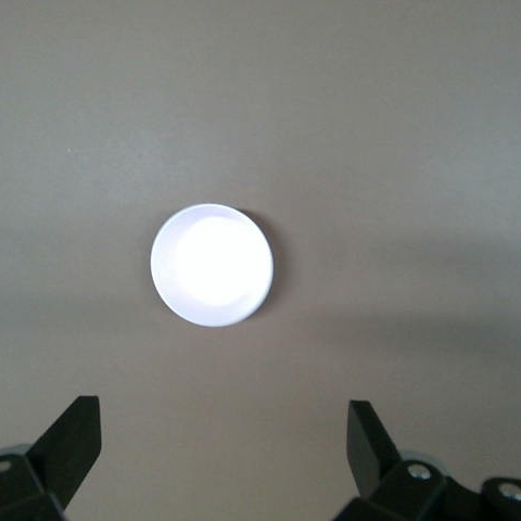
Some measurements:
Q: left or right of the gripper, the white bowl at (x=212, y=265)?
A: left
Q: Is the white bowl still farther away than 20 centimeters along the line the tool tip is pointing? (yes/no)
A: yes
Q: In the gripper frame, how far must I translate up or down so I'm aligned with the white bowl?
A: up 3.7 centimeters
